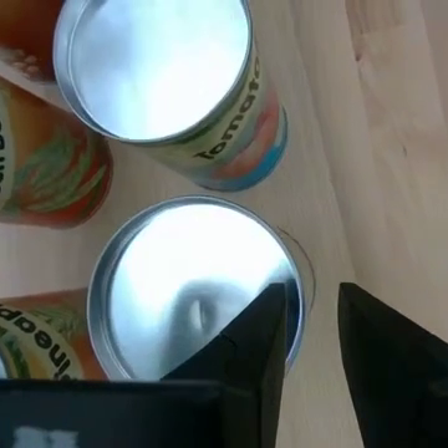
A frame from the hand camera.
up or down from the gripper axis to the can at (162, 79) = Up
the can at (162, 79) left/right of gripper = Left
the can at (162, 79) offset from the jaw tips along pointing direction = 0.044 m
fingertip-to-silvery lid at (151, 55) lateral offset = Left 0.051 m
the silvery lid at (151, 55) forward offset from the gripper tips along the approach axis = 0.048 m
